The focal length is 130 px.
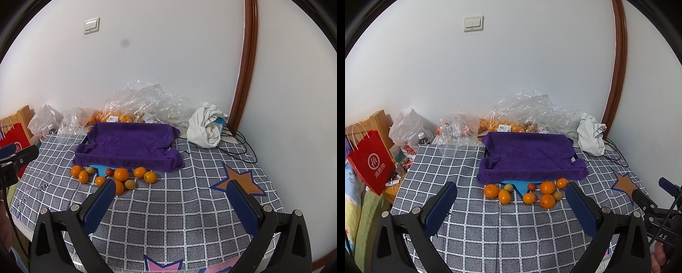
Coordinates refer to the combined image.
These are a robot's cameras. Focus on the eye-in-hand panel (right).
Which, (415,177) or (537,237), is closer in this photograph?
(537,237)

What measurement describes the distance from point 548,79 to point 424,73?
2.070ft

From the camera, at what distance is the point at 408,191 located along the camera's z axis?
28.7 centimetres

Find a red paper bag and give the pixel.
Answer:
[370,159]

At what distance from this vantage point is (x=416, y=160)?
0.393 meters

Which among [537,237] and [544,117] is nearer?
[537,237]

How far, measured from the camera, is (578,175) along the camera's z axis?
0.379 meters

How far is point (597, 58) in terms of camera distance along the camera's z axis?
1.519 ft

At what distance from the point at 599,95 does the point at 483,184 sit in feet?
2.524

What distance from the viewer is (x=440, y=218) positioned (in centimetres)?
7.1

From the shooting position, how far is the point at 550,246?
0.217 meters

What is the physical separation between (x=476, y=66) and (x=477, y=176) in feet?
1.560

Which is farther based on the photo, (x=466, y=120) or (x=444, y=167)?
(x=466, y=120)

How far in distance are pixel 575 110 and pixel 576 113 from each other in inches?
0.66

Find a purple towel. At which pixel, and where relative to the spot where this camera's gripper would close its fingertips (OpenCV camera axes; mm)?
(530, 155), offset (69, 1, 337)

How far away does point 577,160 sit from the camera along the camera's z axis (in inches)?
16.56

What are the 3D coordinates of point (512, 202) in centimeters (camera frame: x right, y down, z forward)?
(0.4, 14.9, 31.7)

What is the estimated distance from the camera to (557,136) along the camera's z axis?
0.530 m

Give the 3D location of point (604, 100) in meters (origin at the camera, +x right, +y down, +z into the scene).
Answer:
(0.582, -0.281, 0.613)
